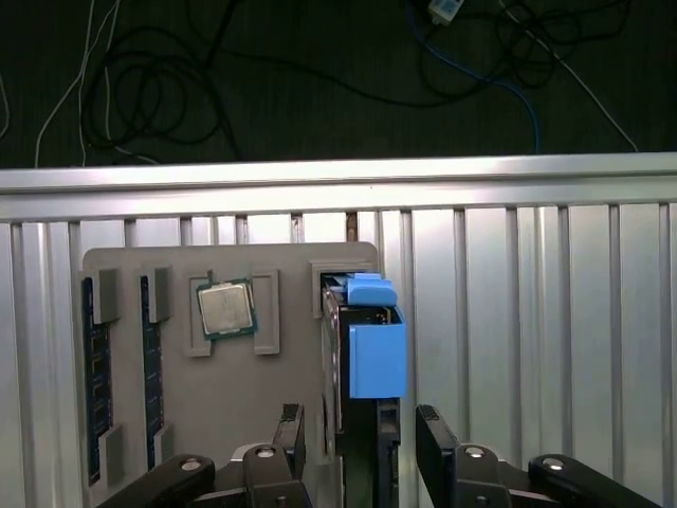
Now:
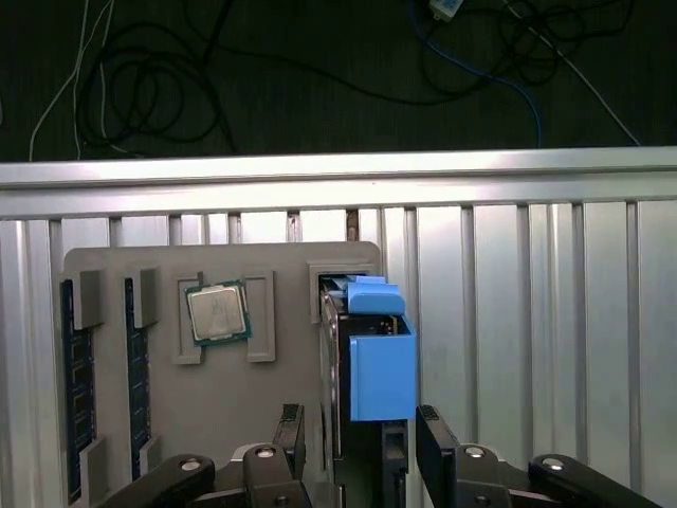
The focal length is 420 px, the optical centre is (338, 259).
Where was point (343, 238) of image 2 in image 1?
[343, 239]
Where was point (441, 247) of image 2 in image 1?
[435, 247]
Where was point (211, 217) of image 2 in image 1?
[219, 219]
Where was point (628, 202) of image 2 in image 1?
[611, 205]
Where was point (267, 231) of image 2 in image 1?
[272, 232]
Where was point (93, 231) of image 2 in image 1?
[110, 232]
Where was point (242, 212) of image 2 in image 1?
[248, 214]
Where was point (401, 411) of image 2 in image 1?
[393, 390]
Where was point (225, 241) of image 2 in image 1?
[233, 242]
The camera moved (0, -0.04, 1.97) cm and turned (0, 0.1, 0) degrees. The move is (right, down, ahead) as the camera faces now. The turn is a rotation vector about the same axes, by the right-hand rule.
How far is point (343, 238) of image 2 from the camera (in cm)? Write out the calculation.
In image 1: (343, 239)
Lens distortion: small
With the camera's turn undone = (343, 239) rotated by (0, -0.1, 0) degrees = (342, 239)
Disparity in x = 342 - 343 = -1 px, too small to triangulate
Estimated depth: about 28.6 cm
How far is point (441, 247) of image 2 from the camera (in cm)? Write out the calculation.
In image 1: (435, 247)
Lens distortion: small
With the camera's turn undone = (435, 247) rotated by (0, -0.1, 0) degrees = (434, 247)
Disparity in x = 434 - 441 = -7 px, too small to triangulate
Estimated depth: about 29.0 cm
